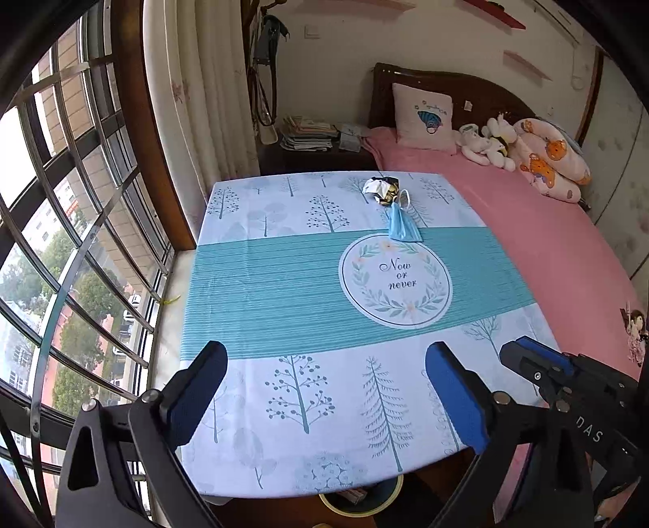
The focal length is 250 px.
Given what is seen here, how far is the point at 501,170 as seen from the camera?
113.7 cm

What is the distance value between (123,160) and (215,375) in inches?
29.92

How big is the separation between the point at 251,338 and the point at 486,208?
0.972 metres

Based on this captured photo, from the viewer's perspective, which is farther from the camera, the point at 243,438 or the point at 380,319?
the point at 380,319

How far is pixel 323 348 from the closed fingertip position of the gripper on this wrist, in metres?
0.210

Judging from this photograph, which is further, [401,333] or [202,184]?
[202,184]

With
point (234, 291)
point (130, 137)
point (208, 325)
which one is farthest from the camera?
point (130, 137)

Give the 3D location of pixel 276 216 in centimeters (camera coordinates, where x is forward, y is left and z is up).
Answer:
(49.8, 9.6, 12.0)

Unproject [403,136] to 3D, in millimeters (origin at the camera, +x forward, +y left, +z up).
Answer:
(1096, -410, 709)

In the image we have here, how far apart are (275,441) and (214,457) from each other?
83 mm

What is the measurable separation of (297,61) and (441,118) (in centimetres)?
83.3

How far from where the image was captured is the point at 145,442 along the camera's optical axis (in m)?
0.046

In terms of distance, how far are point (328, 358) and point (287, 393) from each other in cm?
7.3

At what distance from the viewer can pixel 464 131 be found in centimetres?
120.3

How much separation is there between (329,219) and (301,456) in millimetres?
418

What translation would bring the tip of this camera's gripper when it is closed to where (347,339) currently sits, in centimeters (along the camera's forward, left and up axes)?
(20.9, -3.3, -5.5)

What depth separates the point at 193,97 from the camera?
455 millimetres

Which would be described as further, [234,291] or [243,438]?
[234,291]

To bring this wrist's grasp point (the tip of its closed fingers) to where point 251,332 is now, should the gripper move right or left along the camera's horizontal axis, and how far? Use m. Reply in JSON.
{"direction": "left", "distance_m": 0.102}

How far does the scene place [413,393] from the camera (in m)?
0.291

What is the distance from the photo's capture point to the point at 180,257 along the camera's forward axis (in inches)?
34.06

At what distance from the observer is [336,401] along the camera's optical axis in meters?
0.285

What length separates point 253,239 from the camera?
1.490 feet

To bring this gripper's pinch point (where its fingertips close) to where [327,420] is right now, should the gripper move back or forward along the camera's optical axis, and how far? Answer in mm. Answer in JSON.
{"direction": "forward", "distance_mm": 138}

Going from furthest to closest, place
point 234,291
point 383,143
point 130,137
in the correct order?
point 383,143
point 130,137
point 234,291

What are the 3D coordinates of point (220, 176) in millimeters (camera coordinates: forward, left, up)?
(665, 310, 296)

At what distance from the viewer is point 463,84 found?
102.2 cm
